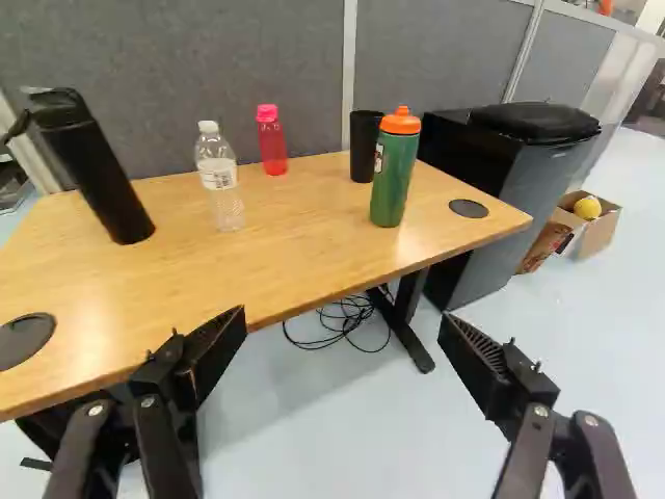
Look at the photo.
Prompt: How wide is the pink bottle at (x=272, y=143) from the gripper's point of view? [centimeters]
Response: 6.7 cm.

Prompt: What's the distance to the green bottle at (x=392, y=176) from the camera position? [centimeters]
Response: 46.3 cm.

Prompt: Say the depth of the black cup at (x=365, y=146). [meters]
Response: 0.634 m.

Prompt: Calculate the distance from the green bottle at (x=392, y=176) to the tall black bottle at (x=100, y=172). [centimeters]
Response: 47.9 cm.

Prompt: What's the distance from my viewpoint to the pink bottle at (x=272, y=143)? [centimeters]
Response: 67.2 cm.

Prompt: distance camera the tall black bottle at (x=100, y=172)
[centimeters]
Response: 37.8 cm.

